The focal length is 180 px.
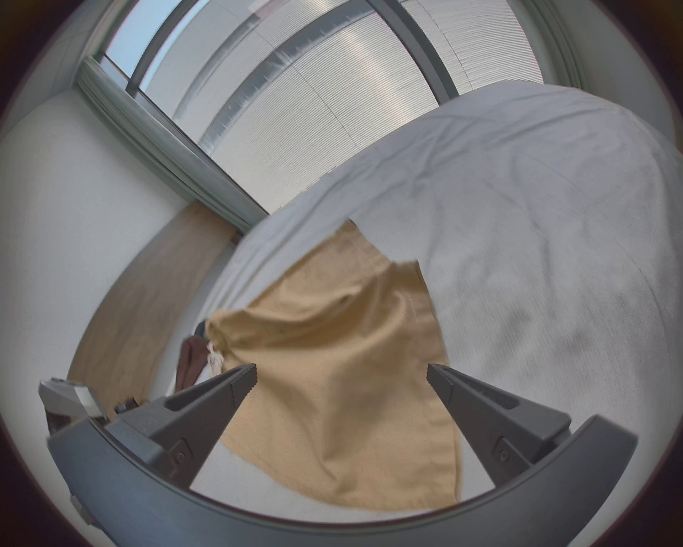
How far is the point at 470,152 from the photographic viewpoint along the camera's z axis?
11.20 inches

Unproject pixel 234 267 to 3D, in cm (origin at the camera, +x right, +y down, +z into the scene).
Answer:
(-54.2, -3.3, 86.4)

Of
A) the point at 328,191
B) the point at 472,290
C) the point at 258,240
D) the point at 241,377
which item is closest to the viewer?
the point at 241,377

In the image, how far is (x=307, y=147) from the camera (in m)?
0.948

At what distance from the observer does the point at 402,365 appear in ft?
0.514

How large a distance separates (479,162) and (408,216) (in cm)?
17.7

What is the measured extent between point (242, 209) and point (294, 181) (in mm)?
408

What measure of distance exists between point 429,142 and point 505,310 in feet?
1.650

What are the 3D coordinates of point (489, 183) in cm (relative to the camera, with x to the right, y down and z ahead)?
(22.7, -13.8, 21.6)

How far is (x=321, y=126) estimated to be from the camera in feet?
2.838

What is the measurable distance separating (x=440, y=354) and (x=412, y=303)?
0.058m

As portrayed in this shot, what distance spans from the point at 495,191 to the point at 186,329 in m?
1.233

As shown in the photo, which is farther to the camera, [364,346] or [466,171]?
[466,171]

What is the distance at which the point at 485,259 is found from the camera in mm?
166

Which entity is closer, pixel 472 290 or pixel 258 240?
pixel 472 290

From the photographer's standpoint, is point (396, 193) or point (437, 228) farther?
point (396, 193)

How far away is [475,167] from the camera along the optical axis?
25.3cm

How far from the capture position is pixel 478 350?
12.7cm

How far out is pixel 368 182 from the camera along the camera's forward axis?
476 millimetres

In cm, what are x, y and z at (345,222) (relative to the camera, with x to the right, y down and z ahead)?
(1.0, -10.2, 36.1)

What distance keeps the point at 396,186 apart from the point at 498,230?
256 millimetres

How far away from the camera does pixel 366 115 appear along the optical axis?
0.817 meters

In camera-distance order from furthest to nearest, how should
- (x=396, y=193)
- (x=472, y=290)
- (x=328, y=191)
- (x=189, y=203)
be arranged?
(x=189, y=203)
(x=328, y=191)
(x=396, y=193)
(x=472, y=290)
